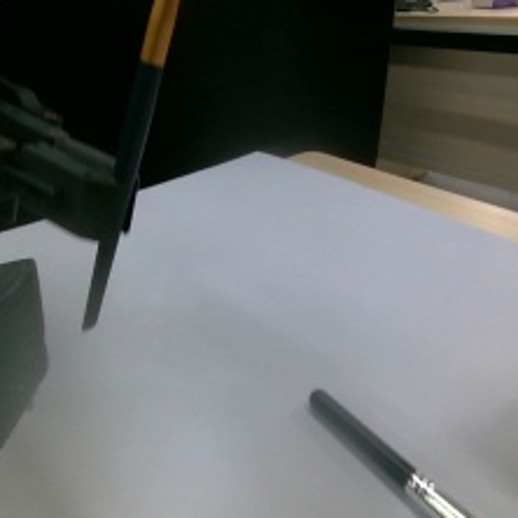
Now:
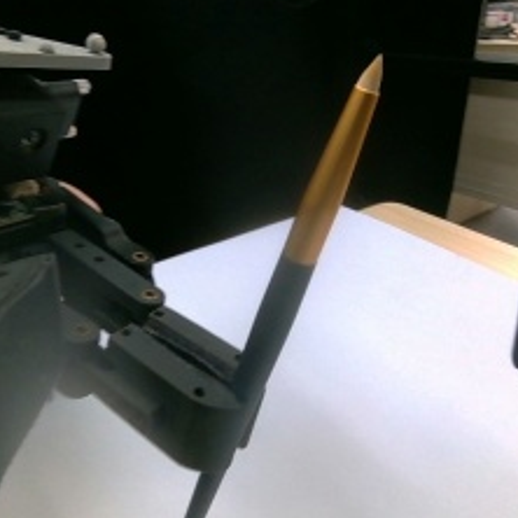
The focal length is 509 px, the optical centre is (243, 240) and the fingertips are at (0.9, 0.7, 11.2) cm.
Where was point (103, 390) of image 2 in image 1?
[18, 185]
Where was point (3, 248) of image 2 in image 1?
out of view
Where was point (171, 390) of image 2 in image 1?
[65, 174]
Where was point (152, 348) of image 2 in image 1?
[54, 153]
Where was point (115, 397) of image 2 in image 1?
[26, 188]
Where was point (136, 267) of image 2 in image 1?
[48, 120]
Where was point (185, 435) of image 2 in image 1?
[80, 211]
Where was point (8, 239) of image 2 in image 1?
out of view
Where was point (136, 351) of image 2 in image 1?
[40, 152]
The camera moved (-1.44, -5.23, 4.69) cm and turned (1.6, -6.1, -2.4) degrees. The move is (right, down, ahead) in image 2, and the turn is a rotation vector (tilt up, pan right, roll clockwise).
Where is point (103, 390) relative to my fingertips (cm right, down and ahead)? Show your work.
Same point in image 1: (18, 185)
Lens distortion: small
With the camera's turn undone = (18, 185) rotated by (-1.6, 6.1, 2.4) degrees = (83, 193)
Parallax in y = 193 - 390 = -197 px
Pixels from centre = 193 - 240 = -47 px
Depth = (focal length × move down - pixels from centre × move ahead) / parallax = (509 × (-5.23) - (-47) × 4.69) / (-197) = (-2662.07 - (-220.43)) / (-197) = -2441.64 / (-197) = 12.4 cm
Right of the camera = (x - centre x) × depth / focal length = (103 - 243) × 12.4 / 509 = -3.4 cm
Down from the camera = (y - centre y) × depth / focal length = (390 - 240) × 12.4 / 509 = 3.7 cm
From the fingertips = (right, down, depth) - fingertips = (-3.4, 3.7, 12.4) - (0.9, 0.7, 11.2) = (-4.3, 3.0, 1.2) cm
Would the fingertips close on that exact spot? no
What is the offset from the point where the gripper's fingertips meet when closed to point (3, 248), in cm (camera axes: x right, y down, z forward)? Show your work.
Same point in image 1: out of view, so can't triangulate
Depth by eye ≈ 16.0 cm
Right of the camera = (x - centre x) × depth / focal length = (3 - 243) × 16.0 / 509 = -7.5 cm
Down from the camera = (y - centre y) × depth / focal length = (248 - 240) × 16.0 / 509 = 0.3 cm
From the fingertips = (right, down, depth) - fingertips = (-7.5, 0.3, 16.0) - (0.9, 0.7, 11.2) = (-8.4, -0.4, 4.8) cm
Would the fingertips close on that exact spot? no
